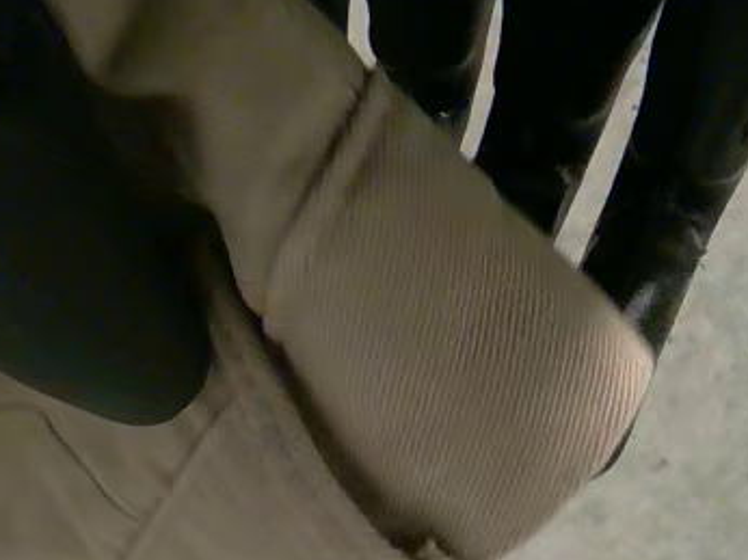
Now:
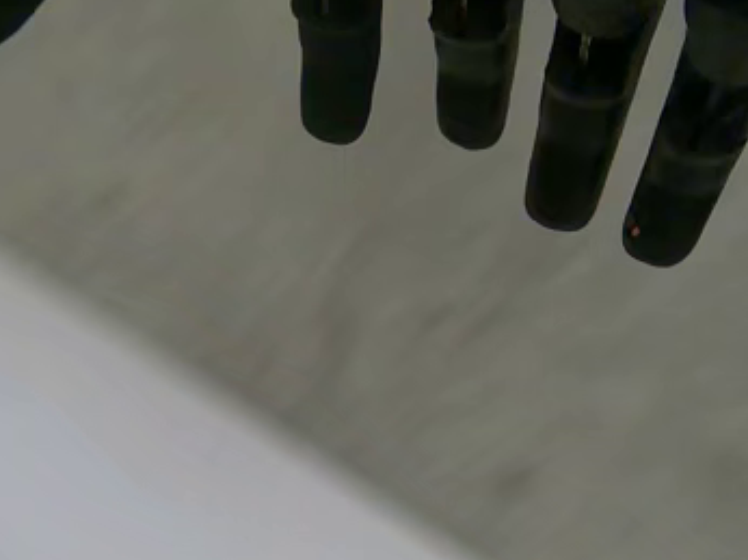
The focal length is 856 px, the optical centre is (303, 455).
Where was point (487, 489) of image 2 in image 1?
out of view
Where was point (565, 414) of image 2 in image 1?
out of view
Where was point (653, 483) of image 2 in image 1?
out of view
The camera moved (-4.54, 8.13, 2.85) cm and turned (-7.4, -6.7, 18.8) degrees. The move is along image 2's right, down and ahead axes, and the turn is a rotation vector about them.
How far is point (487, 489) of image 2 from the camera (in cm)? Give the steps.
Same point in image 1: out of view, so can't triangulate
Depth ≈ 64.9 cm
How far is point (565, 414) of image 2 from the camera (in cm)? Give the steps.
Same point in image 1: out of view, so can't triangulate
Depth ≈ 61.7 cm
